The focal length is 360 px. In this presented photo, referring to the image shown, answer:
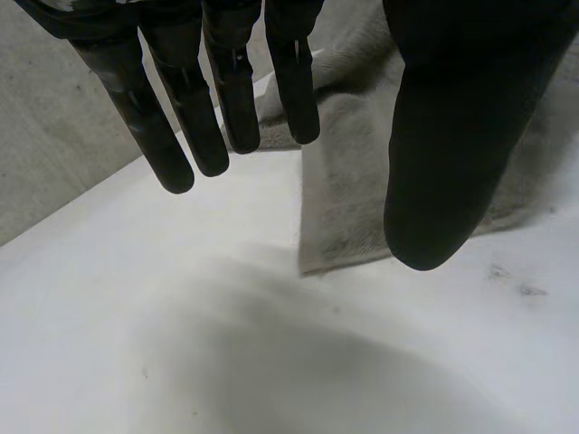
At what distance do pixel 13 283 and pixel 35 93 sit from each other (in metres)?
0.324

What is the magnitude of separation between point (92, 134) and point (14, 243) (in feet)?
0.741

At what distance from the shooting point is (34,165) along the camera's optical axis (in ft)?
1.911

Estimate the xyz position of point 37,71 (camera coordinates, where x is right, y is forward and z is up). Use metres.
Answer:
(-0.411, 0.572, 0.241)

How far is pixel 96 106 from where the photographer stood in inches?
25.19

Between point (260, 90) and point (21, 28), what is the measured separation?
1.479ft

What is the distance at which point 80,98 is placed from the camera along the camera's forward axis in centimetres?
61.9

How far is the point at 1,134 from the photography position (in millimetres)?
547

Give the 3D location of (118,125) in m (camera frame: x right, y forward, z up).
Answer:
(-0.327, 0.671, 0.180)

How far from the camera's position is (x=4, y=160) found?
1.814 feet

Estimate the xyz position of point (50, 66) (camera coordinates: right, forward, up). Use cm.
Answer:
(-39.9, 58.4, 25.5)

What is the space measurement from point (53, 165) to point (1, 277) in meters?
0.220

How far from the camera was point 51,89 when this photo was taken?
1.928 ft

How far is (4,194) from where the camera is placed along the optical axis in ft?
1.826

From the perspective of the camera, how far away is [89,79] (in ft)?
2.056

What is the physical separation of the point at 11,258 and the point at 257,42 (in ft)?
2.331

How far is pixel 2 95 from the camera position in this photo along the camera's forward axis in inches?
21.42

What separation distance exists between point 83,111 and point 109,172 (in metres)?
0.113
